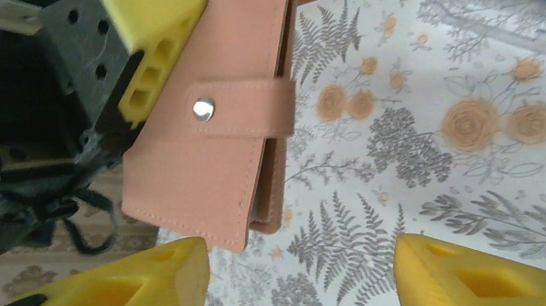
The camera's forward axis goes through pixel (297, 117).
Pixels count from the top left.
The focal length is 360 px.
[request] Give me the signed offset of the silver stud from the camera along each of the axes x right, y down, z forward, in inches.
[reply] (-1.4, -0.1, 5.5)
